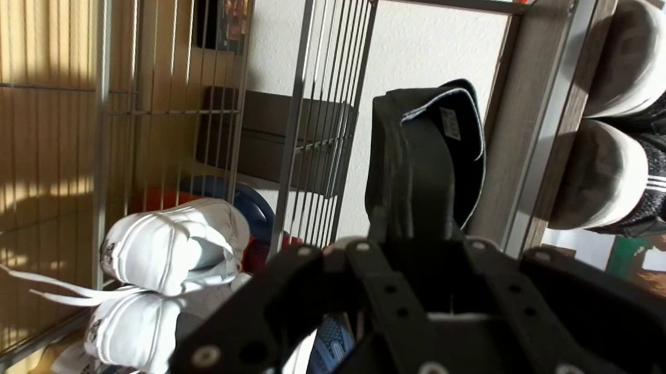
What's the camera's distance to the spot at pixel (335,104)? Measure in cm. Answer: 83.9 centimeters
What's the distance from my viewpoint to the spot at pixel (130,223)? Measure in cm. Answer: 41.7 centimeters
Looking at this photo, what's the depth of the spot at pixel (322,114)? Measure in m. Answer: 0.849 meters
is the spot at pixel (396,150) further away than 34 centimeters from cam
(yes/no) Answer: no
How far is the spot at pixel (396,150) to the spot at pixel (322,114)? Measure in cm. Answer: 72.2 centimeters
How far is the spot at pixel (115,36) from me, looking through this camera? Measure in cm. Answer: 64.3 centimeters
